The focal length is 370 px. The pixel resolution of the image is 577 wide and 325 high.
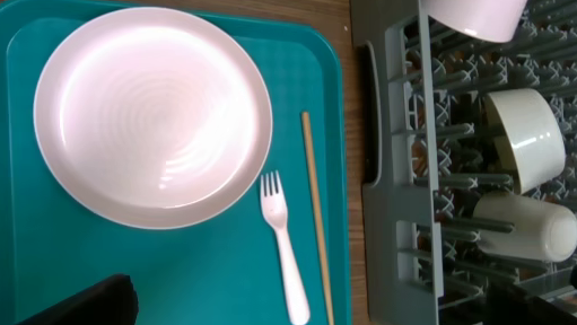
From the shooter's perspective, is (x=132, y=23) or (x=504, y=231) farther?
(x=504, y=231)

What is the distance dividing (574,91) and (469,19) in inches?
10.23

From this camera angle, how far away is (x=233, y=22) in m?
0.348

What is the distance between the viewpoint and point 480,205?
413 mm

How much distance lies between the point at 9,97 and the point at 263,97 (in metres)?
0.199

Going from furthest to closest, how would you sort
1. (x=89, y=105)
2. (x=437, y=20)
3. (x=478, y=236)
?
(x=478, y=236) → (x=437, y=20) → (x=89, y=105)

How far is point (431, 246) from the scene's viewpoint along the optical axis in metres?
0.315

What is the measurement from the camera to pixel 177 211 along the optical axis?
32.7 cm

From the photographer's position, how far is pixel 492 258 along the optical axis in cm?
43.7

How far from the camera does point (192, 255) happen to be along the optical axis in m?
0.339

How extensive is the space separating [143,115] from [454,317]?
0.386m

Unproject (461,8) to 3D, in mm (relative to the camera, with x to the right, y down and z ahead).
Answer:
(162, -144, 333)

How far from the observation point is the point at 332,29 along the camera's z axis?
0.399 m

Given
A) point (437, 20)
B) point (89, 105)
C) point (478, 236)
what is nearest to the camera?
point (89, 105)

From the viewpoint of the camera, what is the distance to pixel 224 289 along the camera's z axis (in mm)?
348

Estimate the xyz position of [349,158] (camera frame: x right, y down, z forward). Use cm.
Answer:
(6.7, -0.4, 40.0)

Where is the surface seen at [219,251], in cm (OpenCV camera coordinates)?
(-6.4, 8.3, 34.7)

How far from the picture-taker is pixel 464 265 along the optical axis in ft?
1.357

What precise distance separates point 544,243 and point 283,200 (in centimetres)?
26.2

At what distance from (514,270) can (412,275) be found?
13.8 cm

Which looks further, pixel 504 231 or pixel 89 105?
pixel 504 231

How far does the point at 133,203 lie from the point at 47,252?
72 mm

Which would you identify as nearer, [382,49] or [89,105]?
[89,105]
